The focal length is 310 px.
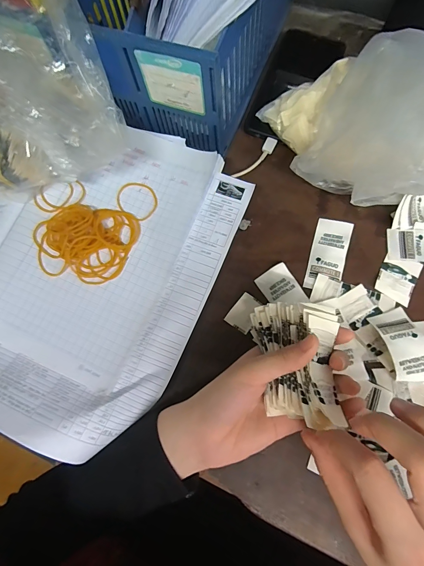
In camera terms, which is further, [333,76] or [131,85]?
[333,76]

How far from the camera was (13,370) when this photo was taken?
10.99 inches

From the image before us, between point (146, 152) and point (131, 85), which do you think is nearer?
point (131, 85)

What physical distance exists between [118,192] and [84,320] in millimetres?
133

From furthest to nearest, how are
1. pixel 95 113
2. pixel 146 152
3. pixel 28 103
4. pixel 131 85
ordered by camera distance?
pixel 146 152 > pixel 131 85 > pixel 95 113 > pixel 28 103

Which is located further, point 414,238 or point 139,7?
point 414,238

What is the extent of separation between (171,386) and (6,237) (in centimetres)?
22.1

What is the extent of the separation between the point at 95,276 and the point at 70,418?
126mm

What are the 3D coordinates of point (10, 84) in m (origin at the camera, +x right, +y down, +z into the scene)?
(-0.132, -0.130, 0.205)

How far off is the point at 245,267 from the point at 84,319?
0.544 ft

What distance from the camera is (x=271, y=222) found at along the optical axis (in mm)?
337

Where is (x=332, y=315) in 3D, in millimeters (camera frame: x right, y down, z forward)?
(97, 26, 250)

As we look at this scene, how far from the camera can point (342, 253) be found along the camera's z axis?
1.046 ft

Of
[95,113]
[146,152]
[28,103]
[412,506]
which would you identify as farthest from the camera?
[146,152]

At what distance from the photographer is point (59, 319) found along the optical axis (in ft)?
0.963

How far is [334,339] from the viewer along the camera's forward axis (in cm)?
24.9

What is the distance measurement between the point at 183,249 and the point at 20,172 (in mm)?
167

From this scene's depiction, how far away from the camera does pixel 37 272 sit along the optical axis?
0.302m

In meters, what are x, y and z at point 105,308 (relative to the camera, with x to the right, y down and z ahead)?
(-0.100, 0.024, 0.294)

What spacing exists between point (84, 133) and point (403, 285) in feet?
1.056

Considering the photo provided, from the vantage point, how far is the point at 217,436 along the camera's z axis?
0.232 metres

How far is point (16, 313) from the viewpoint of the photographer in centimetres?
29.3

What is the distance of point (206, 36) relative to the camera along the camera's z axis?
0.841ft
